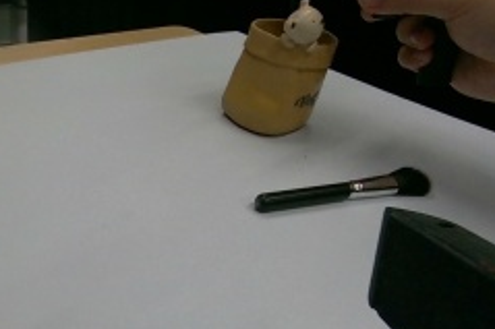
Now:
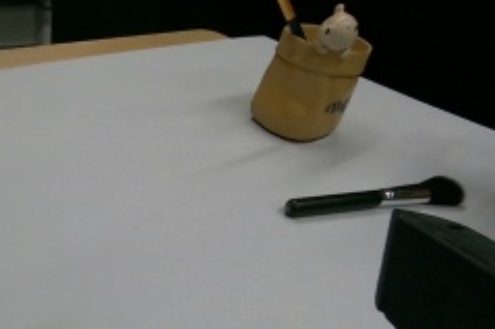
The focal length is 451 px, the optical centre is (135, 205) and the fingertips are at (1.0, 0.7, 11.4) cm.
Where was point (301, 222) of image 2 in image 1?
[271, 216]
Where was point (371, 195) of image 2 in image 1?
[340, 188]
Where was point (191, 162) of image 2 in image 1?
[163, 159]
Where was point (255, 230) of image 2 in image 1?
[228, 226]
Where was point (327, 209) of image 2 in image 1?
[296, 203]
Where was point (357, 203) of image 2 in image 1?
[326, 196]
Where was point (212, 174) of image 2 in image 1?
[184, 171]
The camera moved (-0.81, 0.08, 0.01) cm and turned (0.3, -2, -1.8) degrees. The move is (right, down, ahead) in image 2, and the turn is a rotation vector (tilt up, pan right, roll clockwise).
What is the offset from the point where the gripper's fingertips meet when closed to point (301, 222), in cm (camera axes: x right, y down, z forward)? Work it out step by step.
In image 1: (271, 216)
Lens distortion: small
Without the rotation = (271, 216) rotated by (-0.3, 2, 1.8) degrees = (288, 223)
Parallax in x = 288 − 301 = -13 px
Pixels from centre = 288 − 135 = 153 px
Depth = (focal length × move right − pixels from centre × move ahead) ÷ parallax = (451 × (-0.81) − 153 × 0.01) ÷ (-13) = (-365.31 − 1.53) ÷ (-13) = -366.84 ÷ (-13) = 28.2 cm
Right of the camera = (x − centre x) × depth ÷ focal length = (301 − 135) × 28.2 ÷ 451 = 10.4 cm
Down from the camera = (y − centre y) × depth ÷ focal length = (222 − 205) × 28.2 ÷ 451 = 1.1 cm
From the fingertips = (right, down, depth) − fingertips = (10.4, 1.1, 28.2) − (1.0, 0.7, 11.4) = (9.4, 0.4, 16.8) cm
Between the fingers? no
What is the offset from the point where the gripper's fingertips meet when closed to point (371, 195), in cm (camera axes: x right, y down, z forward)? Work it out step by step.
In image 1: (340, 188)
Lens distortion: small, but the shift is too small to rely on once the turn is undone
Depth by eye ≈ 30.7 cm
Right of the camera = (x − centre x) × depth ÷ focal length = (371 − 135) × 30.7 ÷ 451 = 16.1 cm
Down from the camera = (y − centre y) × depth ÷ focal length = (195 − 205) × 30.7 ÷ 451 = -0.7 cm
From the fingertips = (right, down, depth) − fingertips = (16.1, -0.7, 30.7) − (1.0, 0.7, 11.4) = (15.1, -1.4, 19.3) cm
Between the fingers? no
